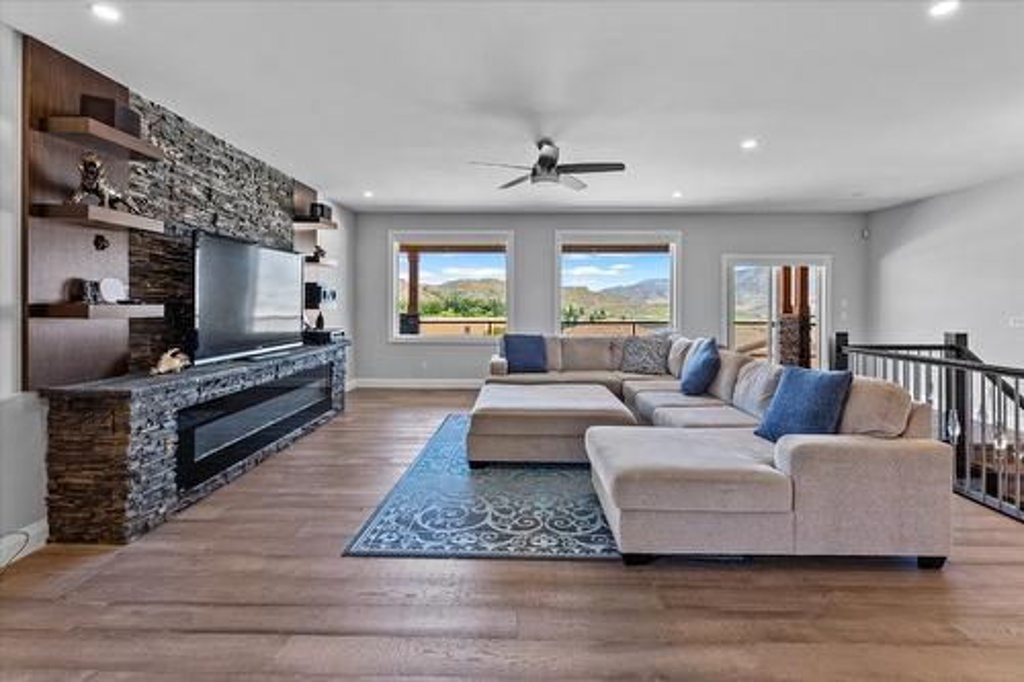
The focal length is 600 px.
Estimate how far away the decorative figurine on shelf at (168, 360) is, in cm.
377.9
